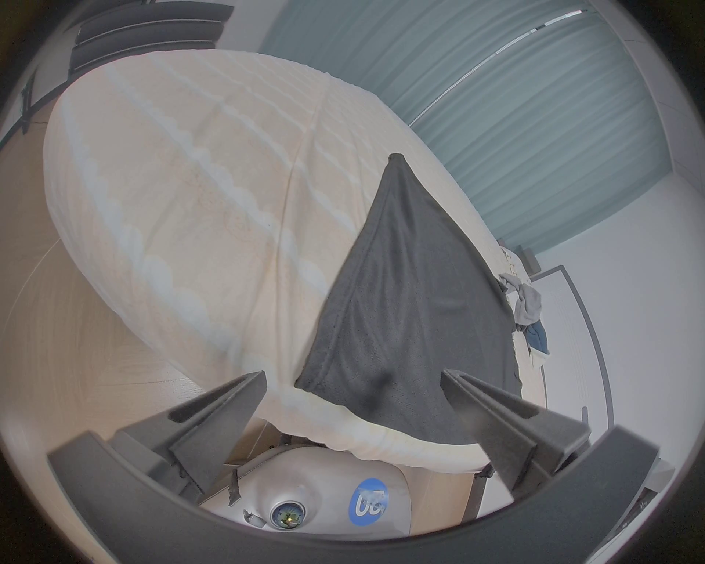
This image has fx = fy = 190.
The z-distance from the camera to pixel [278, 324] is 106 millimetres.
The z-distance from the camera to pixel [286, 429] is 109 millimetres.
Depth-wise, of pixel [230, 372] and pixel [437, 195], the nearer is pixel [230, 372].
